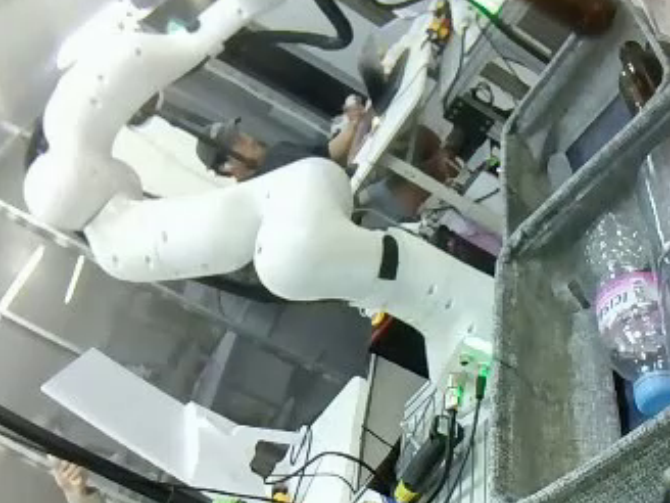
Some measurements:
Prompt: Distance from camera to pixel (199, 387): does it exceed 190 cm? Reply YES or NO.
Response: YES.

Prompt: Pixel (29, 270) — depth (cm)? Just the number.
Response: 396.4

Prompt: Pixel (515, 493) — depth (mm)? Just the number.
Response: 407

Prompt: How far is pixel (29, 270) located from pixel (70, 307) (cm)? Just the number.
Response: 32.0

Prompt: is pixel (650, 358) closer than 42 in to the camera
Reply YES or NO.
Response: YES.

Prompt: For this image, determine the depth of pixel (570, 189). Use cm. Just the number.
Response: 57.3

